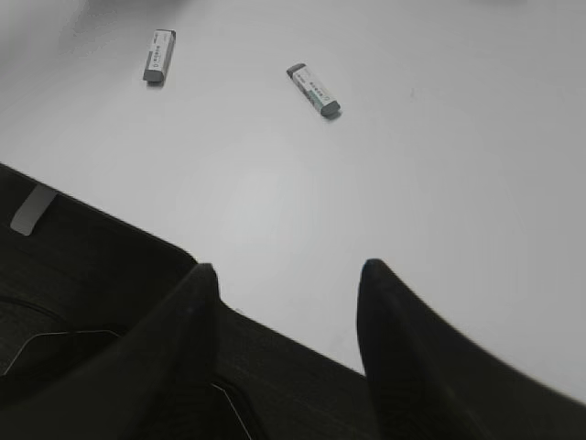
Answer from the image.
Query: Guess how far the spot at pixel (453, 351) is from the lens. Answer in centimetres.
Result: 7.7 centimetres
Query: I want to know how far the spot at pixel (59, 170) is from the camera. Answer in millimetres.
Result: 371 millimetres
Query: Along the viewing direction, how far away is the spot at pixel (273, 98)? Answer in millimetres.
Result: 397 millimetres
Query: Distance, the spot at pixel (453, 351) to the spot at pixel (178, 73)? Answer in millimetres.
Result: 385 millimetres
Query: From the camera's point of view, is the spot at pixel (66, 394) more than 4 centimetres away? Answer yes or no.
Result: Yes
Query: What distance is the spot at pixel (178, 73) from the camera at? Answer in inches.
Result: 16.1 inches
